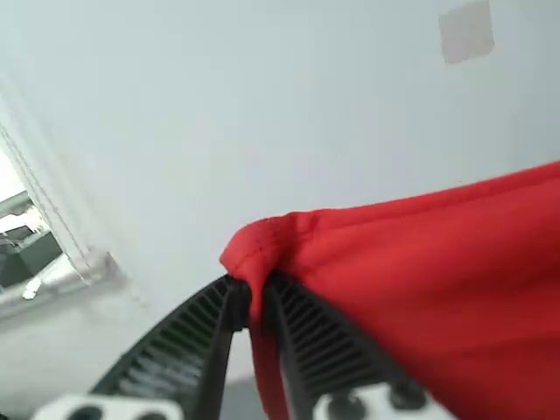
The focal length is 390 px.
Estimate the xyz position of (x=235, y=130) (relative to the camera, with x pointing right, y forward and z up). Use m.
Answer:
(-0.055, 0.509, 0.103)

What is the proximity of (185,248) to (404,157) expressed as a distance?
0.325 m

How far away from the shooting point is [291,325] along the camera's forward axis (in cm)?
10.4

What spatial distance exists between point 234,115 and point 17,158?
0.303 metres

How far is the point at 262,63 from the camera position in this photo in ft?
1.598

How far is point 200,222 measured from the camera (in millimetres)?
546

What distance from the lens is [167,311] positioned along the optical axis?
60.4 centimetres

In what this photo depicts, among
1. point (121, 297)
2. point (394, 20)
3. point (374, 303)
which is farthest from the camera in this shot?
point (121, 297)

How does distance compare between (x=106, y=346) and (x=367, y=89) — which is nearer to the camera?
(x=367, y=89)

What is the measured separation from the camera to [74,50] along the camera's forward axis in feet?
1.611

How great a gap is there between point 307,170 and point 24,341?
21.17 inches

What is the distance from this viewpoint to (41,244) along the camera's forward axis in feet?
2.419

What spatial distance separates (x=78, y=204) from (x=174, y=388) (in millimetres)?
537

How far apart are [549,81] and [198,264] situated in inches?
20.08

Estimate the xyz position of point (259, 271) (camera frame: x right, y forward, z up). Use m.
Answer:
(-0.006, 0.127, -0.020)

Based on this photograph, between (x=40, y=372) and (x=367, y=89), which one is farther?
(x=40, y=372)

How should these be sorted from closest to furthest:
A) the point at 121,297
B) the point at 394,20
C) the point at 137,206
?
the point at 394,20, the point at 137,206, the point at 121,297

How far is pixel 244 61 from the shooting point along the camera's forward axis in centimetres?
48.7

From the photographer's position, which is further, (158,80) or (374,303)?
(158,80)

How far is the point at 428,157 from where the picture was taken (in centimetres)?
50.9

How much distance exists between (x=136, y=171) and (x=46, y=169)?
0.404ft

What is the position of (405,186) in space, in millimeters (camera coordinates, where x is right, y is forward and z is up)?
(166, 517, 31)

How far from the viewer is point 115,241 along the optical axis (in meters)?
0.564
